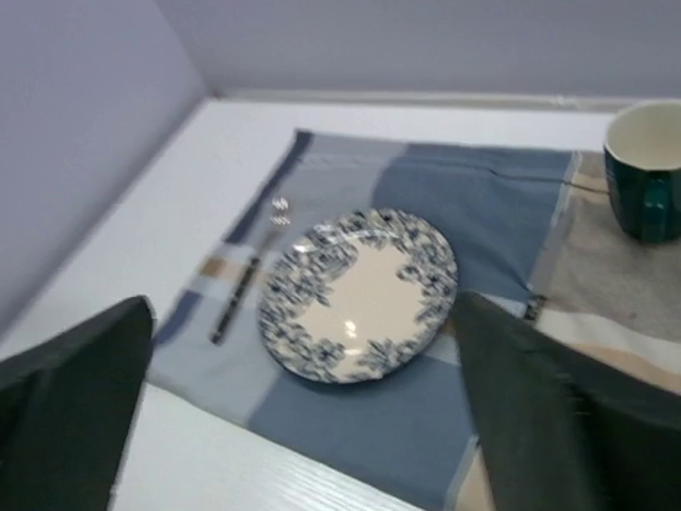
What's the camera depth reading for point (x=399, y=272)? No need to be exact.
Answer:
The camera is 60 cm from point (x=399, y=272).
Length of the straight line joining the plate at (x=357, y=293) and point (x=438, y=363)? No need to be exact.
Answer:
Close to 12 cm.
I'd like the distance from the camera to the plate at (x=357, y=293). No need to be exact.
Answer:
I'd say 60 cm.
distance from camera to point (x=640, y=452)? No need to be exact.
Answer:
The depth is 7 cm.
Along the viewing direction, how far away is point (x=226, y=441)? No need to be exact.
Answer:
Around 55 cm.
